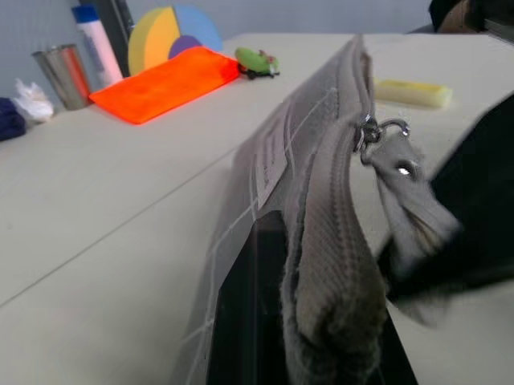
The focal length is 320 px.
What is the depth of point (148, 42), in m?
0.524
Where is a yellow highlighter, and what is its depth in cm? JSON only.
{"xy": [420, 94], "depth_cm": 31.8}
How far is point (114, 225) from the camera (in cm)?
23.2
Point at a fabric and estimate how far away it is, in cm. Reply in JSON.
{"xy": [145, 95], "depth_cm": 43.5}
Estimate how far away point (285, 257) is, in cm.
6.6
